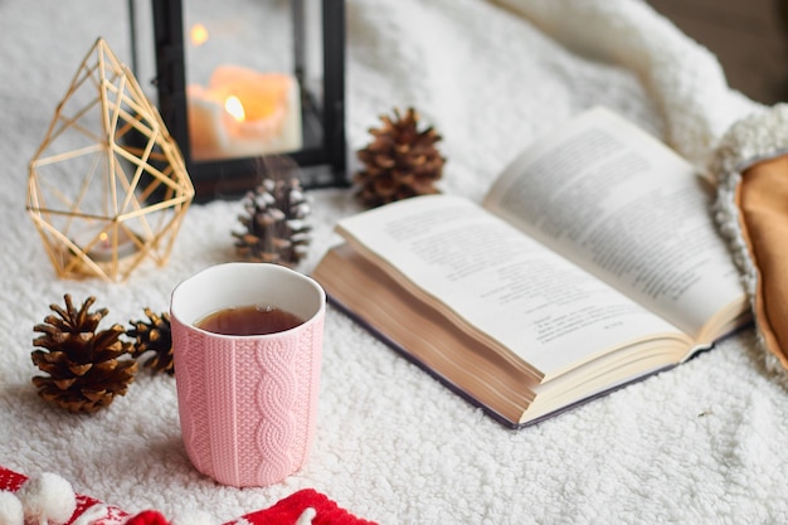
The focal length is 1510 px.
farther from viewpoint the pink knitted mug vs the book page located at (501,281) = book page
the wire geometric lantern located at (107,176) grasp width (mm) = 104
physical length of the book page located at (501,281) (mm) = 209
